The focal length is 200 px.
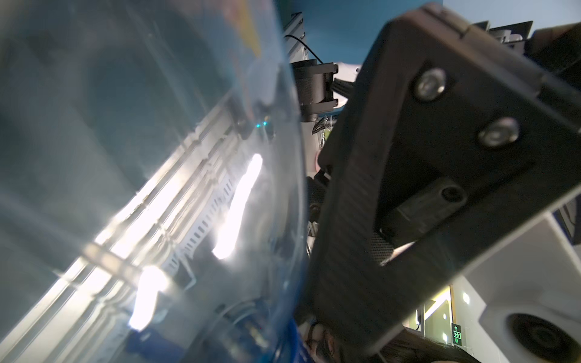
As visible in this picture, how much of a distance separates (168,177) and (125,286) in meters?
0.12

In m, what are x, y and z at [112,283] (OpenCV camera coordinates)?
(-0.177, 0.083, 0.206)

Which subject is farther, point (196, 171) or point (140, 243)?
point (196, 171)

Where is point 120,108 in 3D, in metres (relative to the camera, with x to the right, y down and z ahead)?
(-0.158, -0.077, 0.192)

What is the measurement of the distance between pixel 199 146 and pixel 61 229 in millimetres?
161

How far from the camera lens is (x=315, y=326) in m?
0.08

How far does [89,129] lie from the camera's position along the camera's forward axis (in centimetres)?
17.5

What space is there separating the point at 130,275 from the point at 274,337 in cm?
21.2

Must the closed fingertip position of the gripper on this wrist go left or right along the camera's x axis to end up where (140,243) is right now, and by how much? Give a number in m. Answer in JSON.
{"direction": "left", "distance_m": 0.163}

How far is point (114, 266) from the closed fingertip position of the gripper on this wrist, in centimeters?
20.8

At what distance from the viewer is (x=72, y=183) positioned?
0.17 metres

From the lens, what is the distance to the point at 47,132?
6.01 inches

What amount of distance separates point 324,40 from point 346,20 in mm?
68

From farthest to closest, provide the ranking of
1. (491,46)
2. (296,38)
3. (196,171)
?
(296,38) → (196,171) → (491,46)

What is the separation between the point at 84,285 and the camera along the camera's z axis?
188 mm

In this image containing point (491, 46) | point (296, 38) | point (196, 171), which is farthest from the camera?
point (296, 38)

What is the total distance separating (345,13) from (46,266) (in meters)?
0.69

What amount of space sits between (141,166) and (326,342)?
23.8 centimetres

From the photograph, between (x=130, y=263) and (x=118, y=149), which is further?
(x=130, y=263)

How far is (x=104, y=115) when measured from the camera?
0.600ft

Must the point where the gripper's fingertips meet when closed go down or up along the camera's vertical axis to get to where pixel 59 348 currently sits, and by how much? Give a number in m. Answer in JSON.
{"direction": "down", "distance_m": 0.077}

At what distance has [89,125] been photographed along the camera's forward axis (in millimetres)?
175

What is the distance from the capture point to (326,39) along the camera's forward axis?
56.5 cm

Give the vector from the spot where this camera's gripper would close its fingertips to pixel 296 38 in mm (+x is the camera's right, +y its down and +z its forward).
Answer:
(23, -410, 402)

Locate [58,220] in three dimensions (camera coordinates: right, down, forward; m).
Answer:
(-0.187, 0.019, 0.167)

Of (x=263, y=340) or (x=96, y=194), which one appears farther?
(x=96, y=194)

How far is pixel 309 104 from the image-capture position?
354 mm
